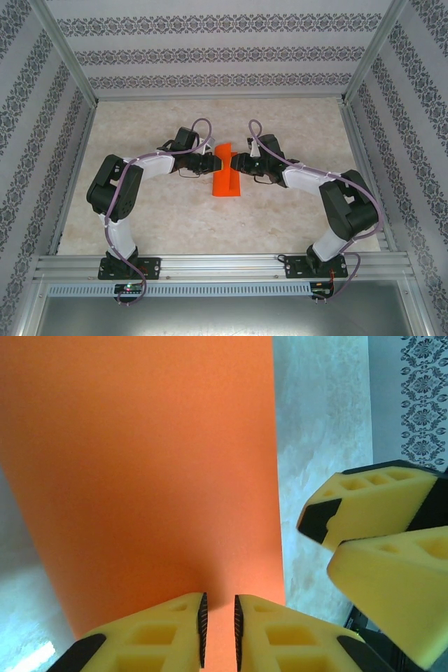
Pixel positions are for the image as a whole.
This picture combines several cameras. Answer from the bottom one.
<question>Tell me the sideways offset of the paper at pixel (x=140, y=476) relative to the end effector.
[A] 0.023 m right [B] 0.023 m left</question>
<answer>B</answer>
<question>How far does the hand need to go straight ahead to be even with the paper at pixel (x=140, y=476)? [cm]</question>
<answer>0.5 cm</answer>
